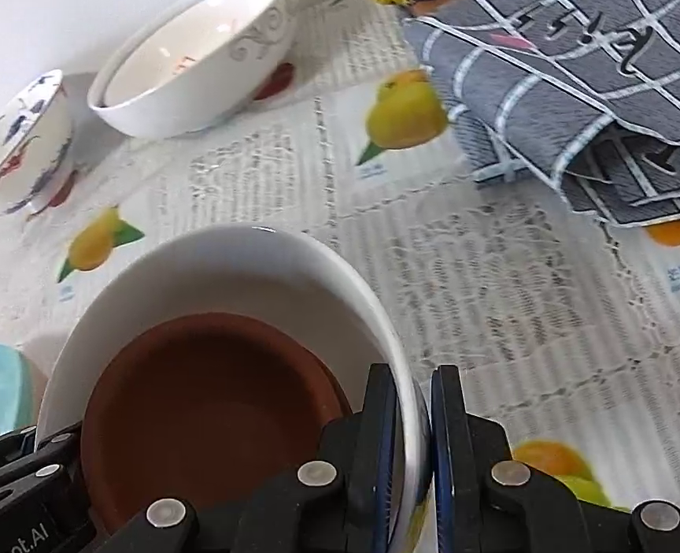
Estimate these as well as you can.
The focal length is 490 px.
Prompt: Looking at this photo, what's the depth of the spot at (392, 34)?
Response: Close to 34.5 cm.

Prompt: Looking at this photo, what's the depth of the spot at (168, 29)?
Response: Close to 41.0 cm.

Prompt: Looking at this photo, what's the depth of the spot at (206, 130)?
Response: Close to 36.2 cm.

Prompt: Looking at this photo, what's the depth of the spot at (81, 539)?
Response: Close to 10.5 cm.

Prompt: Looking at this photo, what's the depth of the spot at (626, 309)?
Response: Close to 17.4 cm.

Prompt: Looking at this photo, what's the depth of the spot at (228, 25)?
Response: Close to 41.2 cm.

